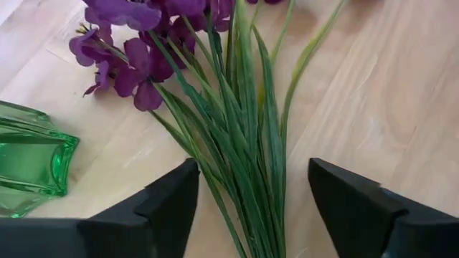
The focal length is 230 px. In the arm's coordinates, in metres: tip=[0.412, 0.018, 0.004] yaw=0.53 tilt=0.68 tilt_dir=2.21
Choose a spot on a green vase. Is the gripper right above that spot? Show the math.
Green vase: at (32, 168)
Spot straight below the gripper: (252, 171)
Error right in the image ≈ -0.117 m
Error up in the image ≈ 0.005 m
Image right, in the arm's axes = (cos(yaw), sin(yaw)) = (cos(0.53), sin(0.53)) = (0.863, 0.506)
Image up, in the arm's axes = (-sin(yaw), cos(yaw)) = (-0.506, 0.863)
Move = error right * image right + error up * image up = -0.117 * (0.863, 0.506) + 0.005 * (-0.506, 0.863) = (-0.104, -0.055) m
Target = tip + move = (0.412, 0.018) + (-0.104, -0.055) = (0.308, -0.037) m
Distance to move = sqrt((-0.104)^2 + (-0.055)^2) = 0.118 m
Lined up (within 0.02 m)? 0.118 >= 0.02, so no
